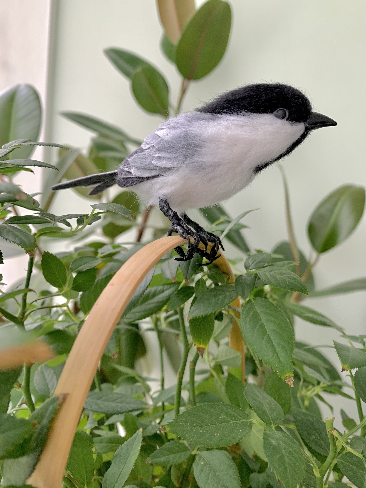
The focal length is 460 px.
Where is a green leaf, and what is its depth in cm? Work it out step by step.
Location: (269, 334)
Opposite edges: (251, 300), (289, 374)
Size in pixels = √((289 - 251)² + (374 - 300)²) = 83 px
Physical size ≈ 3.3 cm
Distance = focal length × physical size / size in pixels = 460 × 3.3 / 83 = 18.3 cm
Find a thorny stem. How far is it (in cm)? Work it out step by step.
Location: (182, 363)
Opposite edges: (177, 416), (181, 307)
Size in pixels = √((181 - 177)² + (416 - 307)²) = 109 px
Physical size ≈ 5.4 cm
Distance = focal length × physical size / size in pixels = 460 × 5.4 / 109 = 22.8 cm
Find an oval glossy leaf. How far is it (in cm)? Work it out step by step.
Location: (212, 424)
Opposite edges: (167, 425), (250, 424)
Size in pixels = √((250 - 167)² + (425 - 424)²) = 83 px
Physical size ≈ 3.2 cm
Distance = focal length × physical size / size in pixels = 460 × 3.2 / 83 = 17.7 cm
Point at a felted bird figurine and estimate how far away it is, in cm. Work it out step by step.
Location: (212, 155)
Opposite edges: (51, 188), (309, 102)
Size in pixels = √((309 - 51)² + (188 - 102)²) = 272 px
Physical size ≈ 13.3 cm
Distance = focal length × physical size / size in pixels = 460 × 13.3 / 272 = 22.5 cm
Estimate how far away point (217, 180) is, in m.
0.22
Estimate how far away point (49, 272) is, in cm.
20.4
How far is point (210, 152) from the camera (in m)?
0.22
